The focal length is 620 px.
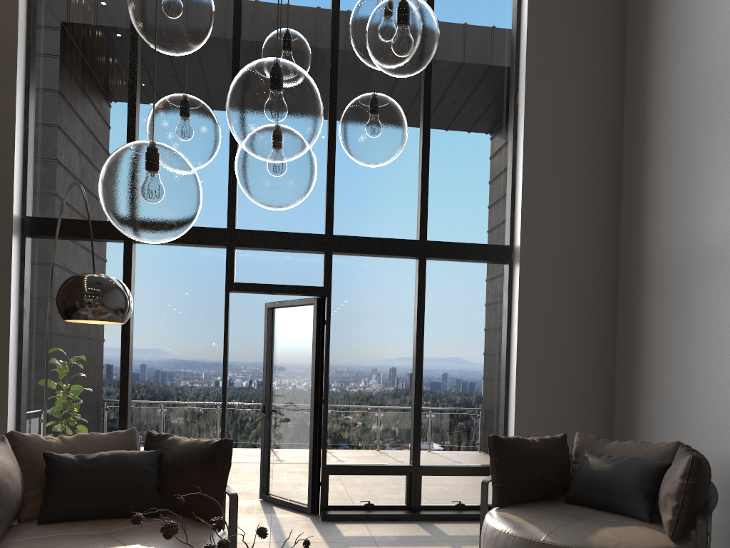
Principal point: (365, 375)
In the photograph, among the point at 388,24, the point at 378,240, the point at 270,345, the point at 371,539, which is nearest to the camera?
the point at 388,24

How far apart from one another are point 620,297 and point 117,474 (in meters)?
4.50

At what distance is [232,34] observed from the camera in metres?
5.52

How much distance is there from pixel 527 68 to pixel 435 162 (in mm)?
1143

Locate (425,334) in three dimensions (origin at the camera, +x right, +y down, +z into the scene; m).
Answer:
(0.56, -0.38, 5.79)

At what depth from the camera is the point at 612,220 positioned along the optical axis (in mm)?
5748

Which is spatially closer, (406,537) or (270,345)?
(406,537)

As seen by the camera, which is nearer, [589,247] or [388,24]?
[388,24]

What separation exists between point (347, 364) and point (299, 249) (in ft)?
3.64

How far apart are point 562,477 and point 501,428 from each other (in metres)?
1.33

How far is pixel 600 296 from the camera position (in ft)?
18.8

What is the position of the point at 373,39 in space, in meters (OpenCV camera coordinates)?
(0.02, -0.83, 1.54)

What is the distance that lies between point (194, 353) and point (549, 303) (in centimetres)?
321

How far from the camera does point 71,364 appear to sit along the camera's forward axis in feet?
17.6

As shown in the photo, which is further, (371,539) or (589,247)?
(589,247)

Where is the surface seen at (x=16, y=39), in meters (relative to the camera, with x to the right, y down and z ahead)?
(-2.81, -2.70, 5.02)

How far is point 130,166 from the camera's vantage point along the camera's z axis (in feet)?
4.58

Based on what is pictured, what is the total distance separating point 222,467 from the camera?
3.64 metres

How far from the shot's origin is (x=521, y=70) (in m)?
5.71

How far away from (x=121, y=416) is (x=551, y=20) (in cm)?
519

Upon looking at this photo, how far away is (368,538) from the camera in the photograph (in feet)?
16.1

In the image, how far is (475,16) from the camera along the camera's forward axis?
19.1 feet

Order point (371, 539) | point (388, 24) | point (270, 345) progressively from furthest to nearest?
point (270, 345), point (371, 539), point (388, 24)
